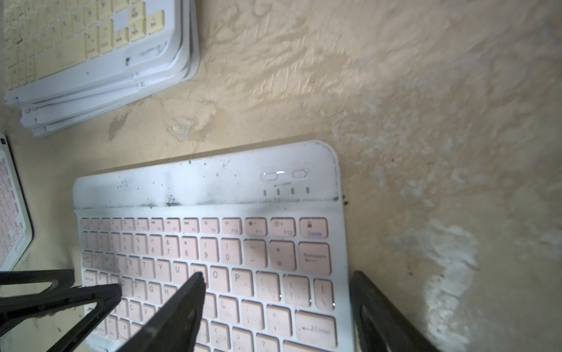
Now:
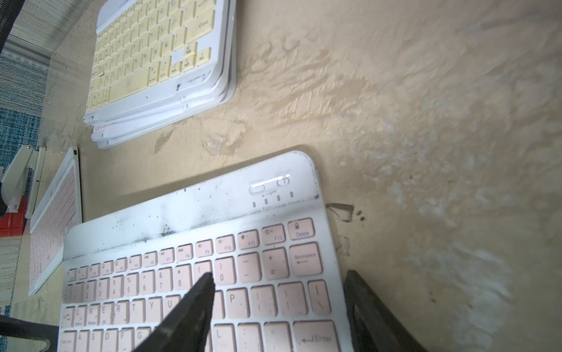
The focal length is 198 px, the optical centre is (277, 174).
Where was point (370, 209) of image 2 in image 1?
[353, 193]
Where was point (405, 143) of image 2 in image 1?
[387, 125]
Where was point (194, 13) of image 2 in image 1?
out of view
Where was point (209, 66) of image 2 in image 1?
[164, 35]
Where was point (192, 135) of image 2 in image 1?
[153, 119]
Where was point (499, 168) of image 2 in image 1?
[473, 149]
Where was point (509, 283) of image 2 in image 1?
[475, 253]
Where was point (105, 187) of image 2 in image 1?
[52, 182]
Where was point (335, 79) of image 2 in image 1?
[314, 53]
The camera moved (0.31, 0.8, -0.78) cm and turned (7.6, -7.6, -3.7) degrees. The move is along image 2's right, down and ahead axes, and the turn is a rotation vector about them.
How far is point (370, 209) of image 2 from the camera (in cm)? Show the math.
Match in image 1: (353, 193)
Lens distortion: small
Without the rotation = (353, 193) rotated by (-7.6, 7.6, 3.7) degrees = (385, 228)
Parallax in y = 228 - 209 = 19 px
Pixels from centre = 228 - 174 = 54 px
Depth = (focal length * move down - pixels from centre * move ahead) / parallax = (198 * 0.8 - 54 * (-0.78)) / 19 = (158.4 - (-42.12)) / 19 = 200.52 / 19 = 10.6 cm
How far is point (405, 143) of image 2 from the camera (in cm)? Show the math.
Match in image 1: (387, 125)
Lens distortion: small
Without the rotation = (387, 125) rotated by (-7.6, 7.6, 3.7) degrees = (424, 158)
Parallax in x = 424 - 405 = 19 px
Pixels from centre = 424 - 277 = 147 px
Depth = (focal length * move right - pixels from centre * move ahead) / parallax = (198 * 0.31 - 147 * (-0.78)) / 19 = (61.38 - (-114.66)) / 19 = 176.04 / 19 = 9.3 cm
